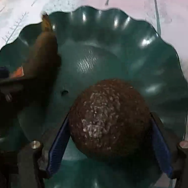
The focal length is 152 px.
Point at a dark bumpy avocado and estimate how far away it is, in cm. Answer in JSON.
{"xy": [111, 120], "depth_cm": 8.6}
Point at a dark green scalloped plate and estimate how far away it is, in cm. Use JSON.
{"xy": [121, 23], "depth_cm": 18.3}
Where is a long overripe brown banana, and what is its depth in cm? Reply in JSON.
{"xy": [43, 53], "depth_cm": 14.6}
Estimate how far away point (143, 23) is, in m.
0.174
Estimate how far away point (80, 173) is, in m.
0.115
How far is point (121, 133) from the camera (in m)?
0.084
